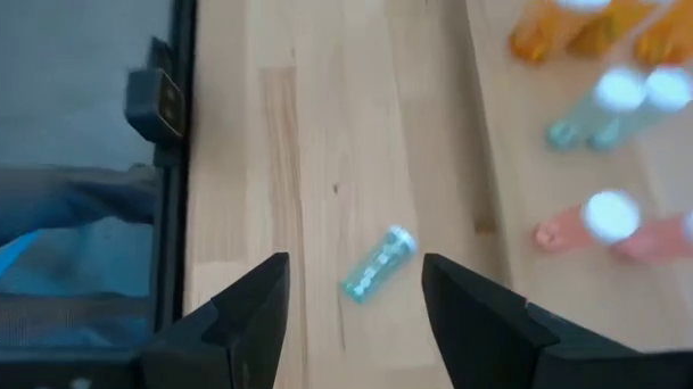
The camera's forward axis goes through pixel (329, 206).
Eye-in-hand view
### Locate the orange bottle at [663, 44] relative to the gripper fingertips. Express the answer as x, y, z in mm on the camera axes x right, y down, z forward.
(247, -141, 170)

